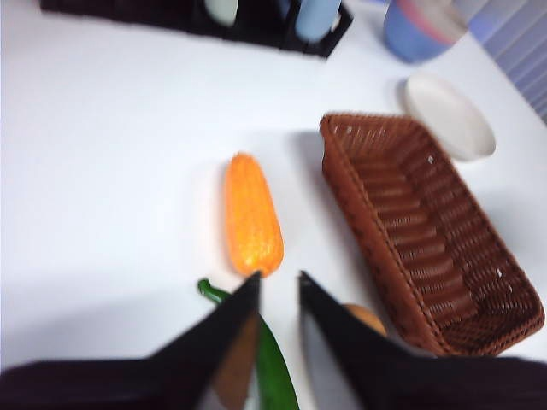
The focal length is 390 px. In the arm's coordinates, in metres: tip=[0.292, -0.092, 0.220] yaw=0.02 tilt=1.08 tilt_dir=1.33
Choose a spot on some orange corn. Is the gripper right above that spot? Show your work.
Orange corn: at (249, 214)
Where the gripper would land: (159, 404)
Offset right in the picture ~ 0.042 m
Offset up in the picture ~ 0.144 m
Picture right, in the arm's axes = (cos(yaw), sin(yaw)) = (cos(0.02), sin(0.02)) = (1.000, 0.020)
Picture up, in the arm's axes = (-sin(yaw), cos(yaw)) = (-0.020, 1.000)
Move = offset right * picture right + offset up * picture up = 0.042 * (1.000, 0.020) + 0.144 * (-0.020, 1.000) = (0.039, 0.145) m
New position = tip + move = (0.292, -0.092) + (0.039, 0.145) = (0.331, 0.053) m
Length of the move = sqrt(0.039**2 + 0.145**2) = 0.150 m
Lined up (within 0.02 m)? 0.150 >= 0.02, so no
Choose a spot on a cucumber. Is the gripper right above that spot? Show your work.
Cucumber: at (273, 368)
Where the gripper would land: (159, 404)
Offset right in the picture ~ 0.074 m
Offset up in the picture ~ 0.024 m
Picture right, in the arm's axes = (cos(yaw), sin(yaw)) = (cos(0.02), sin(0.02)) = (1.000, 0.020)
Picture up, in the arm's axes = (-sin(yaw), cos(yaw)) = (-0.020, 1.000)
Move = offset right * picture right + offset up * picture up = 0.074 * (1.000, 0.020) + 0.024 * (-0.020, 1.000) = (0.074, 0.025) m
New position = tip + move = (0.292, -0.092) + (0.074, 0.025) = (0.366, -0.067) m
Length of the move = sqrt(0.074**2 + 0.025**2) = 0.078 m
Lined up (within 0.02 m)? 0.078 >= 0.02, so no
